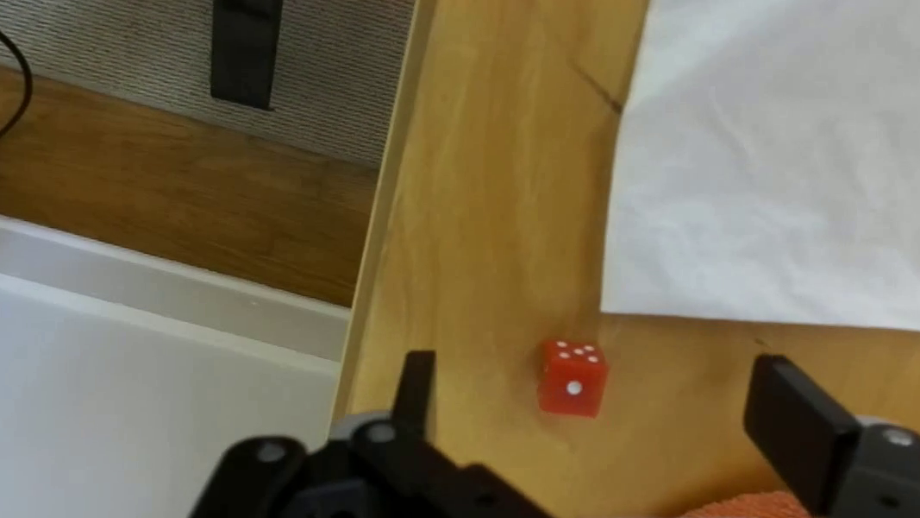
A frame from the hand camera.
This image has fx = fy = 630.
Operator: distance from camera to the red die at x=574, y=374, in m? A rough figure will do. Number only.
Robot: 0.16
